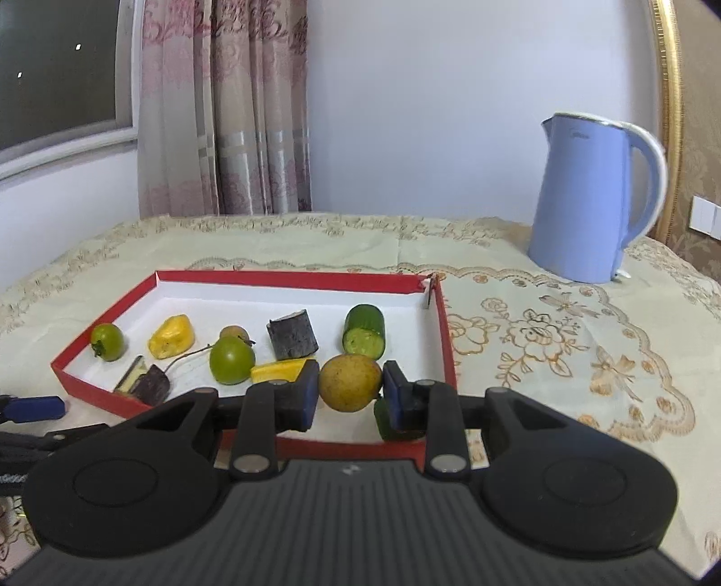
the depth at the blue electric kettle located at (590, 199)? around 35.3 cm
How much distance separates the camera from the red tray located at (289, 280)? around 33.7 cm
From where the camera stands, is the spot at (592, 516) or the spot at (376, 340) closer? the spot at (592, 516)
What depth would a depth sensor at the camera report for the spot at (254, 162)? around 96.2 cm
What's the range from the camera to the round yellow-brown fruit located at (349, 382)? around 13.1 cm
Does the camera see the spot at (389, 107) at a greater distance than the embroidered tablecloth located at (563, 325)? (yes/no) yes
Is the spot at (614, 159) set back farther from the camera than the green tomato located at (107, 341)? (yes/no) yes
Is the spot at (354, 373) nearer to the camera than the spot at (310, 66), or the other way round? the spot at (354, 373)
